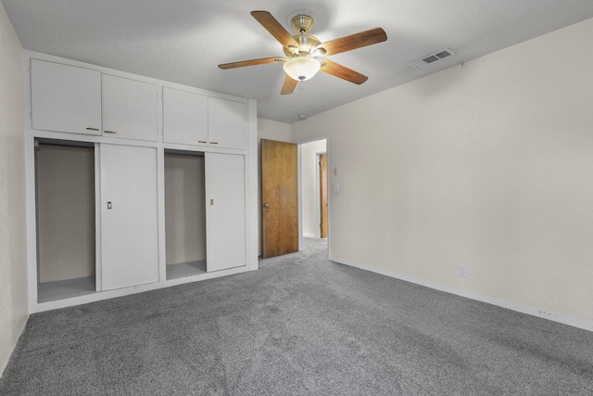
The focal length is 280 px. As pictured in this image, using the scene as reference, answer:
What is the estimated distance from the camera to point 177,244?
413cm

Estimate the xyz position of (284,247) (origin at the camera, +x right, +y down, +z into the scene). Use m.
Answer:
(-0.21, 0.89, 5.00)

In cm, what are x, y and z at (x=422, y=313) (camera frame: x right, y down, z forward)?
(116, 106, 253)

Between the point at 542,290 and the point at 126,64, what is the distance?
4.56 m

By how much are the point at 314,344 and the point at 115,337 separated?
1.56 meters

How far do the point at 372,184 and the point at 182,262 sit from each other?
3.03 m

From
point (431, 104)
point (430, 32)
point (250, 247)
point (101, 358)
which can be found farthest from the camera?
point (250, 247)

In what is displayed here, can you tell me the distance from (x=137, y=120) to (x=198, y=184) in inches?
52.7

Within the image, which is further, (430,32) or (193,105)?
(193,105)

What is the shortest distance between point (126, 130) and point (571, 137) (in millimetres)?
4258

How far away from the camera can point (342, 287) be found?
3242 millimetres

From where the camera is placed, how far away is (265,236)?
15.6 feet

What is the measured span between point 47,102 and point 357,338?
11.6 ft

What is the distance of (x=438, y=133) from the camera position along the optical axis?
10.3 feet

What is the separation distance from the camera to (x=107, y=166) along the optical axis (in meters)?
3.00

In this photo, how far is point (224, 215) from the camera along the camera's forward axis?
3816 millimetres

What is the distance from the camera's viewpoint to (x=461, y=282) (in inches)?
117

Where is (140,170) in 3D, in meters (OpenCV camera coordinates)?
(-1.80, -0.32, 3.18)

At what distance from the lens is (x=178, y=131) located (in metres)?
3.42

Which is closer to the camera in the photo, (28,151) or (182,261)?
(28,151)

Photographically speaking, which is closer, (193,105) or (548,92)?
(548,92)

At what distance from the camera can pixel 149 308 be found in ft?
8.91

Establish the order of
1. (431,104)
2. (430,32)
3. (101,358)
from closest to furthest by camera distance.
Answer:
(101,358) → (430,32) → (431,104)
